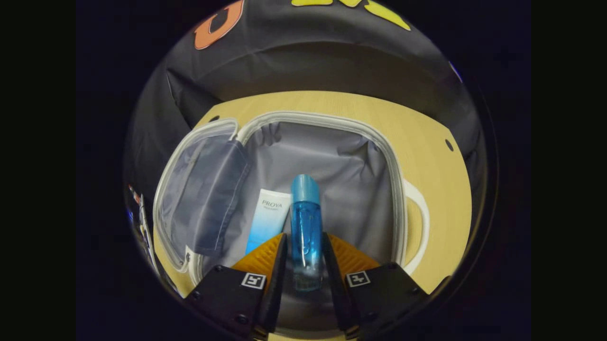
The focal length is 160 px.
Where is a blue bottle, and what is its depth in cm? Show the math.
Pixel: (306, 213)
Endpoints: (290, 233), (322, 233)
Span in the image = 322 - 290 = 32 px
True span ≈ 2.9 cm
Distance from the camera = focal length * true span / span in the image = 160 * 2.9 / 32 = 14.5 cm
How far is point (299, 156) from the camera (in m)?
0.251
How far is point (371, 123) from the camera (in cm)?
32.8
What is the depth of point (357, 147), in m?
0.218
